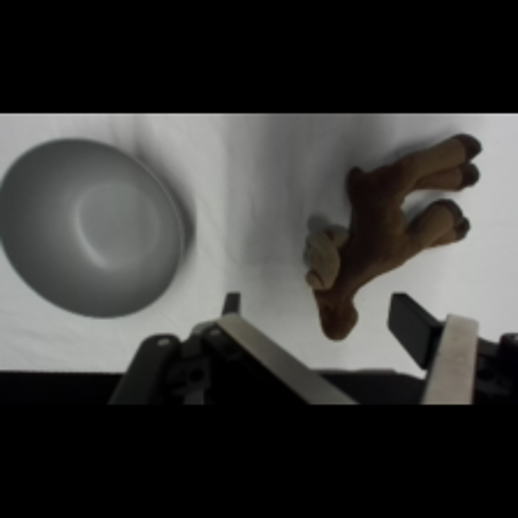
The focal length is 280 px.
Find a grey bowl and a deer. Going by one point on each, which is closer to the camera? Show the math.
Grey bowl: pixel (86, 225), depth ≈ 31.5 cm
Deer: pixel (387, 225), depth ≈ 27.4 cm
Compare the depths: 27.4 < 31.5
Closer: deer
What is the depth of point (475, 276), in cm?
33.8
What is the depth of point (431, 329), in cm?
11.4
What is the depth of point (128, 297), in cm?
30.7
